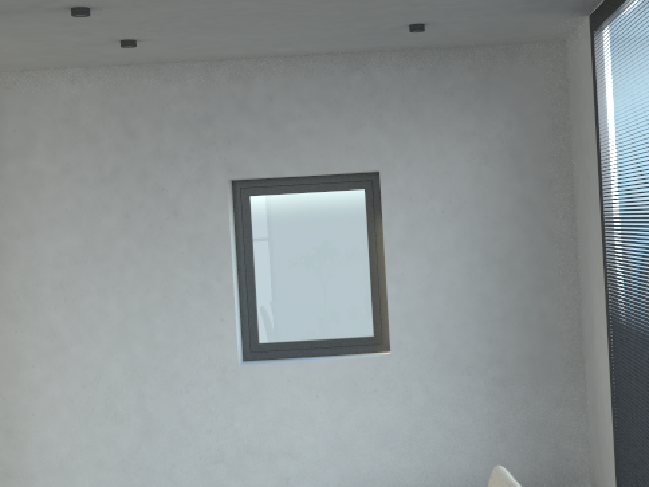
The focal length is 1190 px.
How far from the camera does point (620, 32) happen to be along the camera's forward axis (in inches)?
211

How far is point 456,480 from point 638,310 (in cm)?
217

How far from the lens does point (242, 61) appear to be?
7083 millimetres

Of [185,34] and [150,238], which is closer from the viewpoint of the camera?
[185,34]

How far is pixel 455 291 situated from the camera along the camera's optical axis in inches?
277

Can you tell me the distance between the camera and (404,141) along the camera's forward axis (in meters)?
7.03

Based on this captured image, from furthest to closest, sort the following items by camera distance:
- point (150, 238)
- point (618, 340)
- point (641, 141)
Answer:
point (150, 238)
point (618, 340)
point (641, 141)

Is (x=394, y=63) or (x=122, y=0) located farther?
(x=394, y=63)

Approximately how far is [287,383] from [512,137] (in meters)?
1.98

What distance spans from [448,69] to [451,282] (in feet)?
4.15

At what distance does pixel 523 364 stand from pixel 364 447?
42.1 inches

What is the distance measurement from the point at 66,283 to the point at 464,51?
271 cm

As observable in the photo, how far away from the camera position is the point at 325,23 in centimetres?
595

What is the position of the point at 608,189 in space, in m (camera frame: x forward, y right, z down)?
(5.90, 1.43, -0.27)

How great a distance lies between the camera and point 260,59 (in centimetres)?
707

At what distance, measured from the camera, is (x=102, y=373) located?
7.17 metres

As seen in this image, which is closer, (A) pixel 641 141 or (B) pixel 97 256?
(A) pixel 641 141

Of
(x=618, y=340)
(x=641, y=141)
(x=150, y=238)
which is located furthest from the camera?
(x=150, y=238)

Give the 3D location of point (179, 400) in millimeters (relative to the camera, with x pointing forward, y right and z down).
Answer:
(7144, -851, 926)

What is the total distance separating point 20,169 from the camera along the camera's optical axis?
717cm

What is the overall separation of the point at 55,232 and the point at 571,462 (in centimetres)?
334

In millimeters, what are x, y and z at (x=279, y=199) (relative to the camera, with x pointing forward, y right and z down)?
(7299, -268, -270)

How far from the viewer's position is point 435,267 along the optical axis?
7.03 m
